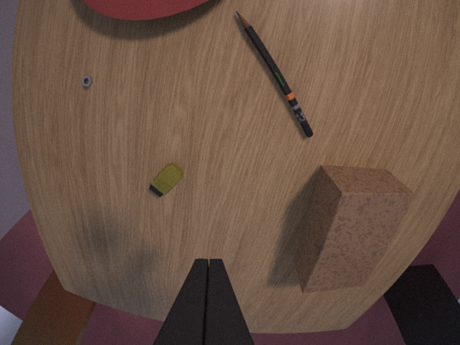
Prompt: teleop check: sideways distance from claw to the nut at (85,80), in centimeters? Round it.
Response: 13 cm to the left to line up with the nut at (85,80).

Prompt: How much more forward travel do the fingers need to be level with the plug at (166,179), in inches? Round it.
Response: 5 in ahead.

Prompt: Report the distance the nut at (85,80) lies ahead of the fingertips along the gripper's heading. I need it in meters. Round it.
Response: Something like 0.12 m.

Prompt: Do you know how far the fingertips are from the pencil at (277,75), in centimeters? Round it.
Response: Distance is 15 cm.

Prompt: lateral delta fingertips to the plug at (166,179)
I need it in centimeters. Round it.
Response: For the plug at (166,179): 5 cm to the left.

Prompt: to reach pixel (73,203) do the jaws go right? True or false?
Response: false

